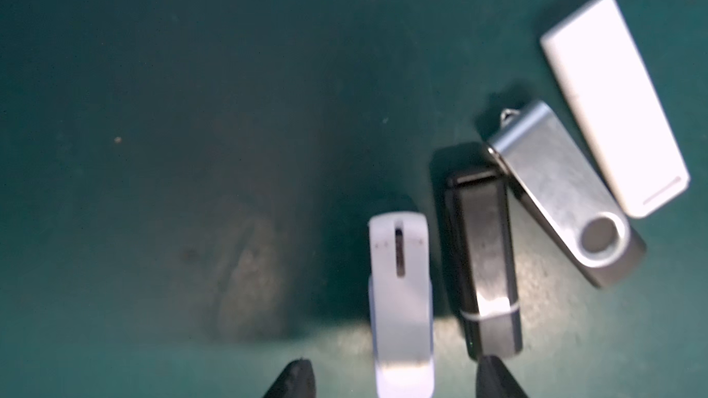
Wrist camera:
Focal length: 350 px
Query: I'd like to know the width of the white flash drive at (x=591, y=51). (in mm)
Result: It's about 21 mm across.
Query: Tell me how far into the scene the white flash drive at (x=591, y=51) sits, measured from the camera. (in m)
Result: That's 0.089 m.
